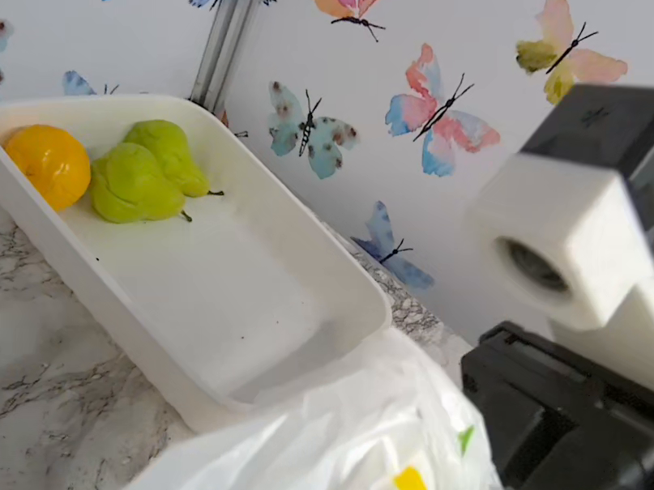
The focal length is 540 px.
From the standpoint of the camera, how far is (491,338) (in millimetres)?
194

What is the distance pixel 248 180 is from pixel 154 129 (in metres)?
0.11

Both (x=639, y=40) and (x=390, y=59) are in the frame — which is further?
(x=390, y=59)

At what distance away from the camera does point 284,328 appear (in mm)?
570

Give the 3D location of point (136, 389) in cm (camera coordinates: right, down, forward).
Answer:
(-15.2, 11.2, 45.1)

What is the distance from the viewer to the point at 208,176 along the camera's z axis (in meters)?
0.67

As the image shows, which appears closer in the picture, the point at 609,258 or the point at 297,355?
the point at 609,258

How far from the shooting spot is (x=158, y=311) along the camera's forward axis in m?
0.51

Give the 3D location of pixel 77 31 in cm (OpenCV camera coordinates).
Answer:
(-25.3, -20.3, 62.1)

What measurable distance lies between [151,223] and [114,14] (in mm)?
225

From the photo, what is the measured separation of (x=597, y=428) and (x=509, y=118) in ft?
1.92

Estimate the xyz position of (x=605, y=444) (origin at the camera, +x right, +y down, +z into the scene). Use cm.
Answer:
(7.5, 5.0, 13.6)

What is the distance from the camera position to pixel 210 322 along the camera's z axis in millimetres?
530

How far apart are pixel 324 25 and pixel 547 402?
0.68m

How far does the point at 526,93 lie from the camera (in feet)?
2.15

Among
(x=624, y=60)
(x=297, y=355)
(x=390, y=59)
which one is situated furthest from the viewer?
(x=390, y=59)

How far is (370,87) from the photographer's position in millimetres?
748

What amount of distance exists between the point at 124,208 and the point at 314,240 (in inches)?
7.50

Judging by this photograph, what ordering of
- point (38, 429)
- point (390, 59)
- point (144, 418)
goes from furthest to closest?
point (390, 59) → point (144, 418) → point (38, 429)

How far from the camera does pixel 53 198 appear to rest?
0.50 m

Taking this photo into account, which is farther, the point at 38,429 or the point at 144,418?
the point at 144,418

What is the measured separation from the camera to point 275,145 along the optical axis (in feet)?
2.77

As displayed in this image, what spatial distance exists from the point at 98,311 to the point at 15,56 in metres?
0.27
